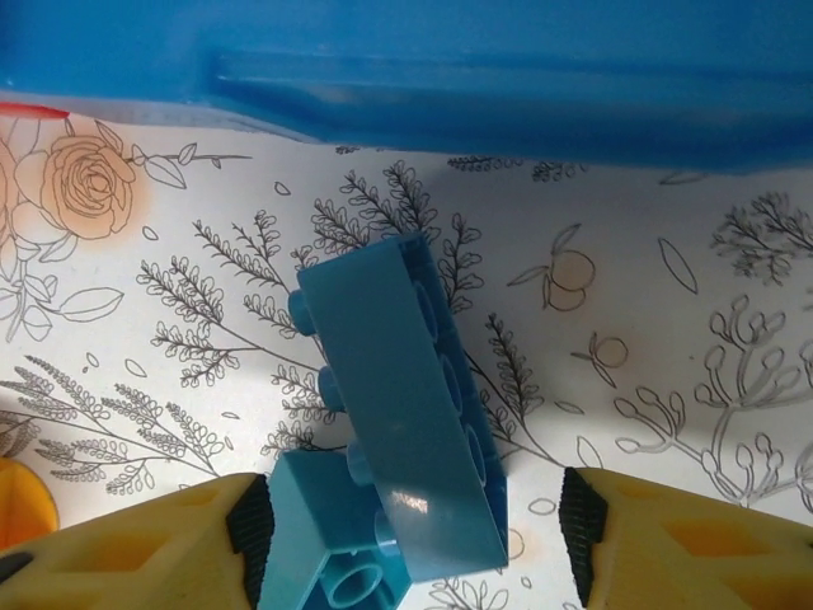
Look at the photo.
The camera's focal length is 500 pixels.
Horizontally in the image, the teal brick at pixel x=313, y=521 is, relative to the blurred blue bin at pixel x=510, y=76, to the left.
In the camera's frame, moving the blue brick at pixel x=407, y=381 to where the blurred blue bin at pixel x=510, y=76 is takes 0.011 meters right, 0.038 meters up and 0.034 meters back.
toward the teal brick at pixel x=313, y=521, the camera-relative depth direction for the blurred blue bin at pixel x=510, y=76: farther
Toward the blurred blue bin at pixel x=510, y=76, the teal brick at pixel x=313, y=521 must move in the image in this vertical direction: up.
